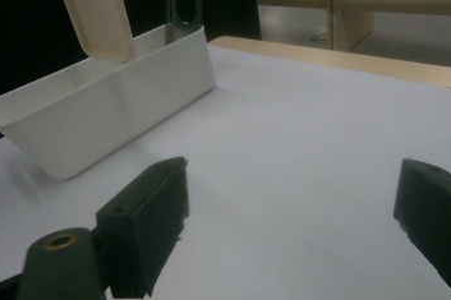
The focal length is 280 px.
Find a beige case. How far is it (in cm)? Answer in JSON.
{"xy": [99, 15], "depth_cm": 29.5}
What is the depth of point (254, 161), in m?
0.31
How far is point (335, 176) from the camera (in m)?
0.28
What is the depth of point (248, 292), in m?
0.21
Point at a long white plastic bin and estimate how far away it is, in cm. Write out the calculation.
Pixel: (68, 118)
Opposite edges: (17, 144), (210, 61)
Apparent span = sqrt((210 - 17)^2 + (144 - 61)^2) = 210 px
True span ≈ 25.6 cm
Depth = focal length * true span / apparent span = 280 * 25.6 / 210 = 34.1 cm
